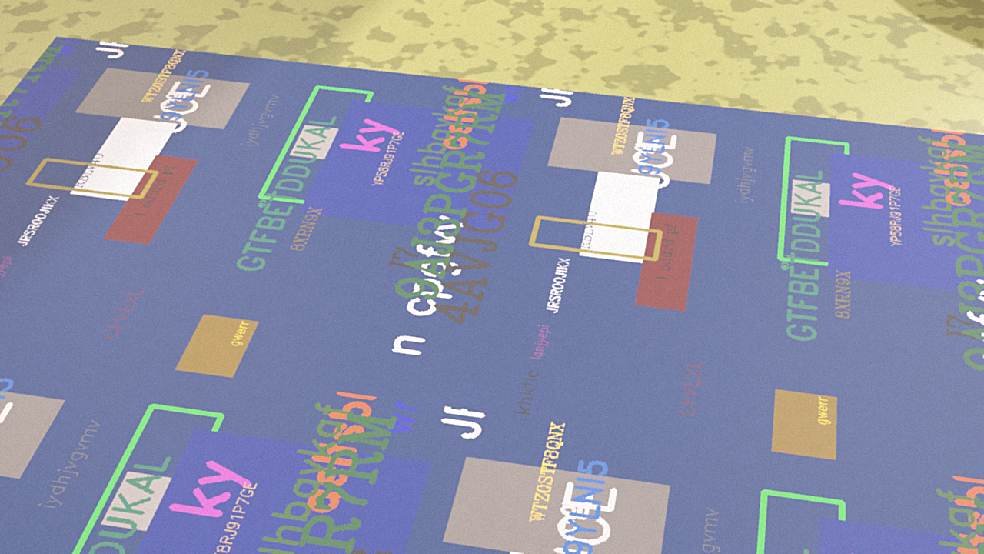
Does the camera see the spot at pixel (868,107) from a shorter distance than the spot at pixel (691,213)?

no

How do the spot at pixel (10,45) and the spot at pixel (68,298) compare, which is closer to the camera?

spot at pixel (68,298)

Is it more than 400 millimetres from the camera to the spot at pixel (964,217)?

no

